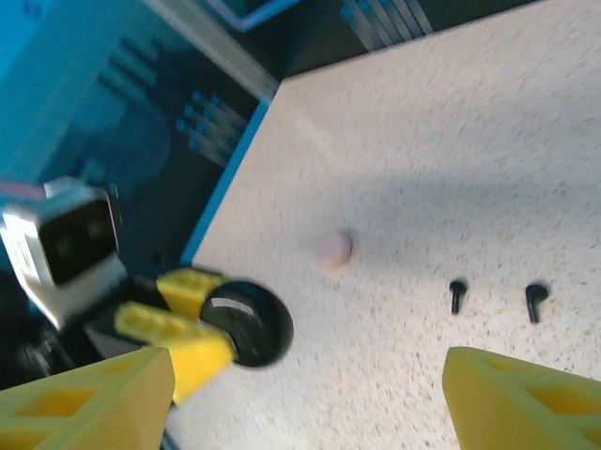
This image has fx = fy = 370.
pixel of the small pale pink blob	[334, 247]
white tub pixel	Can't see any white tub
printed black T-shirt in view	Nope
